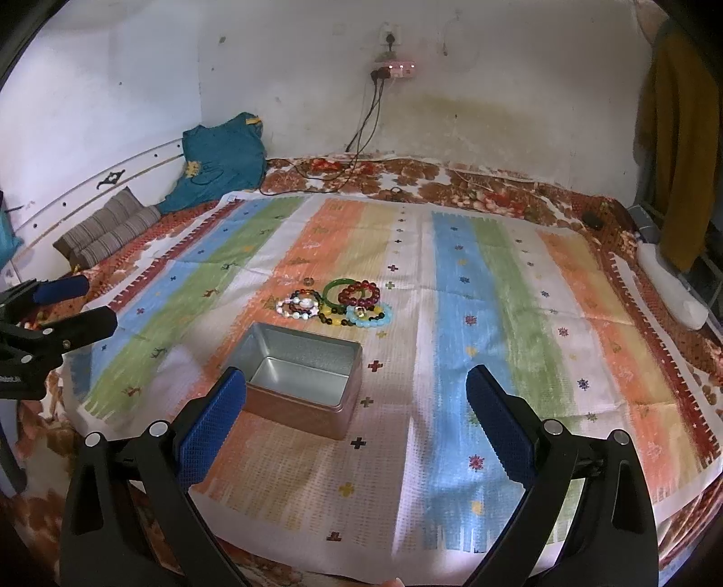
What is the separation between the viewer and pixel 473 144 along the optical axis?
2.990 feet

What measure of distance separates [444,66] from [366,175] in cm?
55.4

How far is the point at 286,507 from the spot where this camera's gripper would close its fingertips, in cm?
19.5

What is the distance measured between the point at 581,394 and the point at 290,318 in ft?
1.561

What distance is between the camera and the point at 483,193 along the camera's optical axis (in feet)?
2.809

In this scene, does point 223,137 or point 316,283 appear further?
point 223,137

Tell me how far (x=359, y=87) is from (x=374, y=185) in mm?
446

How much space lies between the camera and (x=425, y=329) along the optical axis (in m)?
0.412

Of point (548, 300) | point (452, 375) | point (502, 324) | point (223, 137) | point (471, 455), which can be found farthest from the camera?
point (223, 137)

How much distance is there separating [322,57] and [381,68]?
282 mm

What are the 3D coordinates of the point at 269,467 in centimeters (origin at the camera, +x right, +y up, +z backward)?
(-9.6, -18.0, -23.9)

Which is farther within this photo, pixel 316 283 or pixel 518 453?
pixel 316 283

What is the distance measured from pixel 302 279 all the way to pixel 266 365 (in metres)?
0.203

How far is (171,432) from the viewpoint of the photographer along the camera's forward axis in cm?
6.3

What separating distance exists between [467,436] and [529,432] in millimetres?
255

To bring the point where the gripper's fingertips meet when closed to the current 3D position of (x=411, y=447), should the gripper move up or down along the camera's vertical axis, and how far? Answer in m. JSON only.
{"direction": "down", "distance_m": 0.125}

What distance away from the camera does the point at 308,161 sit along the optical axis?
1.063 m

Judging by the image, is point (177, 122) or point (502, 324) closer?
point (502, 324)

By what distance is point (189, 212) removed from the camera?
80.4 cm

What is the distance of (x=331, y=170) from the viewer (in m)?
1.011

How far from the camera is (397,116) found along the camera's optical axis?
0.922 meters

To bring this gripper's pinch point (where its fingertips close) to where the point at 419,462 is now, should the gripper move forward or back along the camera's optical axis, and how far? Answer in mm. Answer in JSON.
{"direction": "forward", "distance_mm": 118}

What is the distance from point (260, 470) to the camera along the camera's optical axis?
23.4 cm

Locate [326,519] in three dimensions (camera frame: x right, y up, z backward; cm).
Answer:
(-3.2, -20.7, -19.4)

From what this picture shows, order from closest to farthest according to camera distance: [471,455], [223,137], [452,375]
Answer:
1. [471,455]
2. [452,375]
3. [223,137]

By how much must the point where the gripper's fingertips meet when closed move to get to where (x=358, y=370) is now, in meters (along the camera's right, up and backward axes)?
(-0.004, -0.046, -0.169)

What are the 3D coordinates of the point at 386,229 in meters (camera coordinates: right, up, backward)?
(0.062, 0.164, -0.673)
